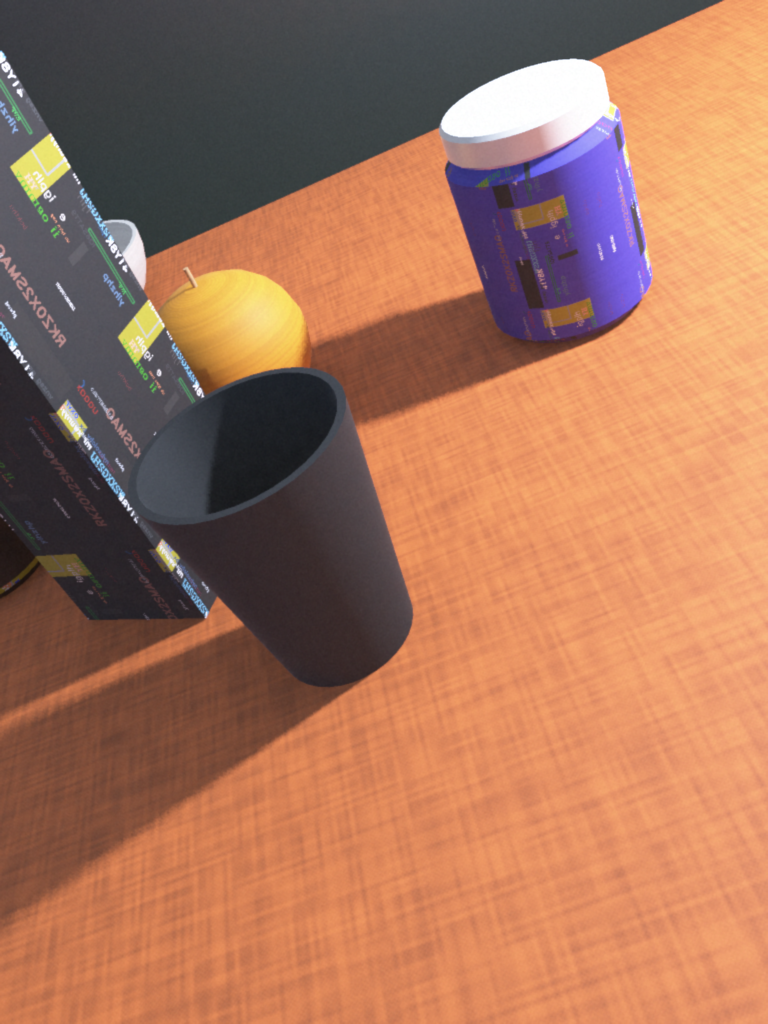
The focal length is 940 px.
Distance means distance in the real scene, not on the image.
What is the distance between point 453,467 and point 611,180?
0.14m

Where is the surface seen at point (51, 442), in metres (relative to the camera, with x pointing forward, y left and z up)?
(0.337, 0.120, 0.025)

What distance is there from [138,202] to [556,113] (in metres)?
0.74

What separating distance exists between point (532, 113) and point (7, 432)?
9.61 inches

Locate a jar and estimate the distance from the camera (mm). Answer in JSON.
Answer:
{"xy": [548, 201], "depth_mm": 396}

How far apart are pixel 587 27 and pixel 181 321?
748mm

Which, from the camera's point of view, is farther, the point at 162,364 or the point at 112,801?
the point at 162,364

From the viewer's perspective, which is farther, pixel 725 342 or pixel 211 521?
pixel 725 342

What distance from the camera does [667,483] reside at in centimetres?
35.2

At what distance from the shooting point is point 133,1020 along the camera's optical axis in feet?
0.89

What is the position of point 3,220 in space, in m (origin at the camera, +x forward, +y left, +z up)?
(0.309, 0.125, 0.096)

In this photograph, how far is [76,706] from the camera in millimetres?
381

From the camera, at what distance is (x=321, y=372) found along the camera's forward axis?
0.31 m

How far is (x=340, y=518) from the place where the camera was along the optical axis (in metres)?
0.29

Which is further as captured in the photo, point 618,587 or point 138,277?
point 138,277

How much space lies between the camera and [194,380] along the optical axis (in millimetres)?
394

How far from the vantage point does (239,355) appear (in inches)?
17.44

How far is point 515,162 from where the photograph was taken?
15.33 inches
